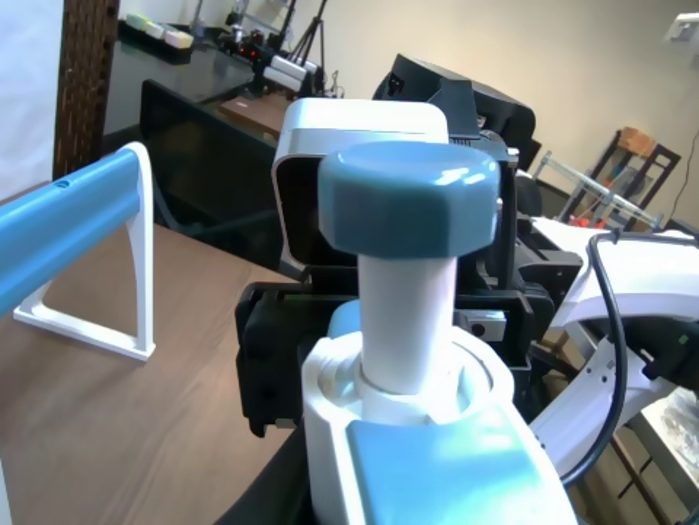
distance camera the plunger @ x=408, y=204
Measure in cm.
Roughly 6.2 cm from the viewpoint.
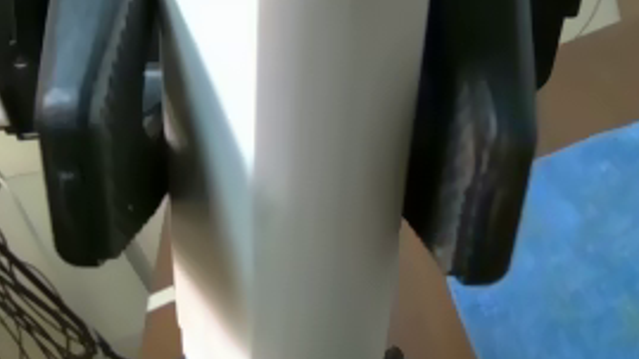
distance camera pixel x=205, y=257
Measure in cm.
Roughly 7.7 cm from the viewpoint.
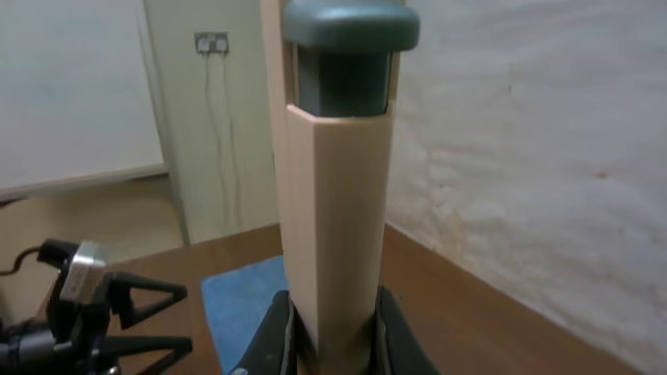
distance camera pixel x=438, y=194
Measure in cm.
Roughly 74.9 cm from the viewpoint.
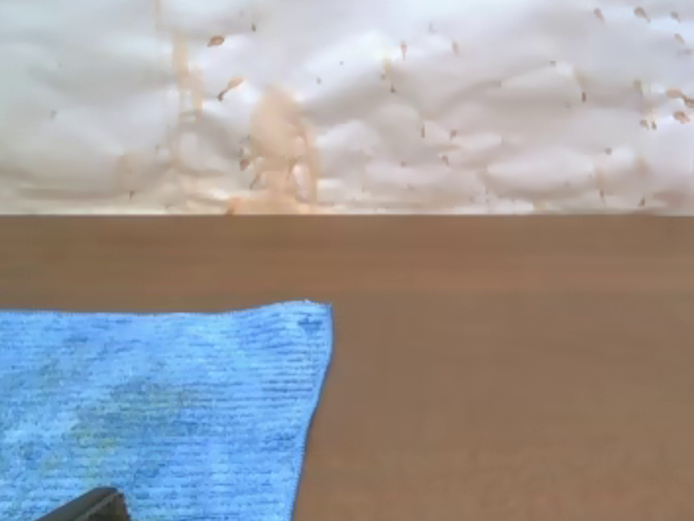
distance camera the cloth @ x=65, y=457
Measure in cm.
Roughly 34.9 cm from the viewpoint.
